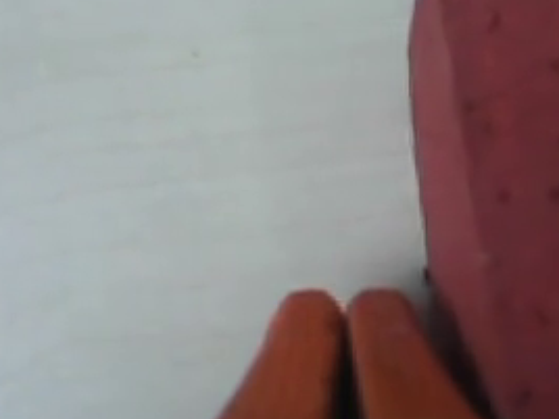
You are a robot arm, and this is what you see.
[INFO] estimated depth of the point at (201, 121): 14 centimeters
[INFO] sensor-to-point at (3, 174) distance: 15 centimeters
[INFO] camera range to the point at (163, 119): 14 centimeters
